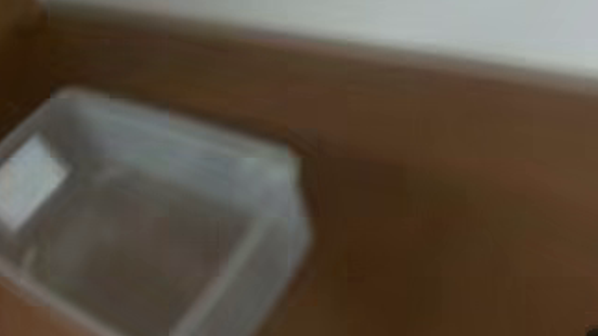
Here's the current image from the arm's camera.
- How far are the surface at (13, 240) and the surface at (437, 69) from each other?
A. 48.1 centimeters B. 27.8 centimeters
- A. 48.1 centimeters
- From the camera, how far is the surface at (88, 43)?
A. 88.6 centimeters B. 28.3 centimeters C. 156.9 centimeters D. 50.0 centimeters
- A. 88.6 centimeters
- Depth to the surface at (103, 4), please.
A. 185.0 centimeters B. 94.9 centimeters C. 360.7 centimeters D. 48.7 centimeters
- B. 94.9 centimeters
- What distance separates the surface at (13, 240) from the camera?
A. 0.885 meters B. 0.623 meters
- B. 0.623 meters
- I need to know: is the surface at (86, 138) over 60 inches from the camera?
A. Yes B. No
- B. No
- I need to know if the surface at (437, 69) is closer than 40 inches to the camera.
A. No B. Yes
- B. Yes
